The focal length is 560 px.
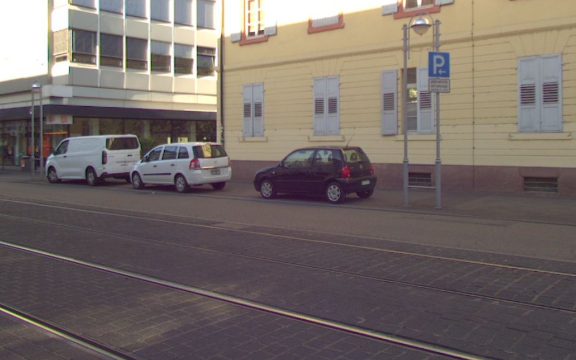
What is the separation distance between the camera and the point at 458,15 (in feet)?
53.0

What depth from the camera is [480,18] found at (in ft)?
51.7

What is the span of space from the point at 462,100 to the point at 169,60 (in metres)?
24.3

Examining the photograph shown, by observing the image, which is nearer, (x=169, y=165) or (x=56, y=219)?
(x=56, y=219)

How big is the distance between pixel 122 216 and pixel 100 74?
2296 cm

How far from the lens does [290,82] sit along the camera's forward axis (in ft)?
66.7

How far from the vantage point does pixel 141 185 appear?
65.1ft

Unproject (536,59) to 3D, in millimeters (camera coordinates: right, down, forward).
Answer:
(6646, -3146, 14901)

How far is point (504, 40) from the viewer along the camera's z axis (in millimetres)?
15422

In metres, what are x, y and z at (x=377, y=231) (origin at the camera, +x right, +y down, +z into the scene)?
(1.61, 0.90, 10.17)

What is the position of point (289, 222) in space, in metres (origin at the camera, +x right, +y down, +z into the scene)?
(0.02, 0.84, 11.49)

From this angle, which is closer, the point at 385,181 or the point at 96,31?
the point at 385,181

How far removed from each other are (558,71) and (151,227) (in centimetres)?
1115

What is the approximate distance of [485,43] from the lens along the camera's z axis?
1575cm

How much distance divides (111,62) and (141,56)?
8.79ft

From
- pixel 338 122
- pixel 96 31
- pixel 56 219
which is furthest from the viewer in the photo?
pixel 96 31

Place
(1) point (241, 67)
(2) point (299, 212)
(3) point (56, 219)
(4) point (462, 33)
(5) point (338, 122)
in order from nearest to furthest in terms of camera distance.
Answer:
(3) point (56, 219) < (2) point (299, 212) < (4) point (462, 33) < (5) point (338, 122) < (1) point (241, 67)

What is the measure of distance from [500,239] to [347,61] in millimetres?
10659

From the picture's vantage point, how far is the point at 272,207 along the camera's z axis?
14.5 m

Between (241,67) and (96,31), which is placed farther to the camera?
(96,31)

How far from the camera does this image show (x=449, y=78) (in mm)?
12975

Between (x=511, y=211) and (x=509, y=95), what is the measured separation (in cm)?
421

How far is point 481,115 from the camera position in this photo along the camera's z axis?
15.9 metres
